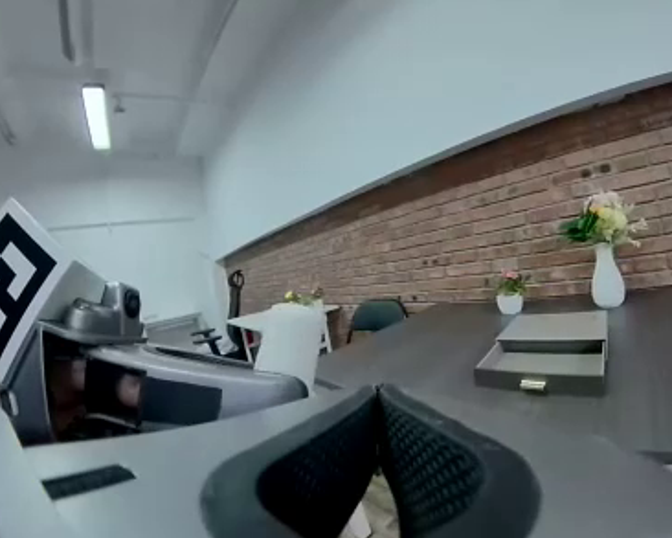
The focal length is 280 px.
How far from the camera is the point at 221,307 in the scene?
3879mm

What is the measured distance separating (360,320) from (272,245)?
132.7 centimetres

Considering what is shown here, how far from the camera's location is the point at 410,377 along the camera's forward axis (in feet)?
1.97

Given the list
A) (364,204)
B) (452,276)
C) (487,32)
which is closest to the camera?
(487,32)

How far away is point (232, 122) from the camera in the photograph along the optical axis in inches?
110.77

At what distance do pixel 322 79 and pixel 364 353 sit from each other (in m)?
1.62

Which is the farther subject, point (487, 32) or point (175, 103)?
point (175, 103)

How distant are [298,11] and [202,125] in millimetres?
2014

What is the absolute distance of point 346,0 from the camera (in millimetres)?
1264

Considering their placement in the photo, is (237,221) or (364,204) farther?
(237,221)

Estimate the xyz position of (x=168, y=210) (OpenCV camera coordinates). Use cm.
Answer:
(-234.6, -76.9, 361.2)

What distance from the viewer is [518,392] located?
40.7 centimetres

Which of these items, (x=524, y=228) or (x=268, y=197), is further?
(x=268, y=197)

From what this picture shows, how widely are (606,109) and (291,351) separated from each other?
1.18m

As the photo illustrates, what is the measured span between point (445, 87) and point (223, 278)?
3741 millimetres

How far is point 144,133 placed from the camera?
9.941 ft

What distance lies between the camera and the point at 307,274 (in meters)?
2.21

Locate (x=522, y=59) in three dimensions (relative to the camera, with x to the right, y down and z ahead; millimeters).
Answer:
(629, -736, 675)

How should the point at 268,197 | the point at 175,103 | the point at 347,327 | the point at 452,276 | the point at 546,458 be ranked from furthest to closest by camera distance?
the point at 175,103 → the point at 268,197 → the point at 347,327 → the point at 452,276 → the point at 546,458

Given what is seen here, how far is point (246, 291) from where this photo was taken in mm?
3366

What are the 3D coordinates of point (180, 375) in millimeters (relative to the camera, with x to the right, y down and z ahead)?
(-66, 45, 110)

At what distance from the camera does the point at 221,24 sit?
5.682 feet

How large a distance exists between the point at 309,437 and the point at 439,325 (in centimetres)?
95.4
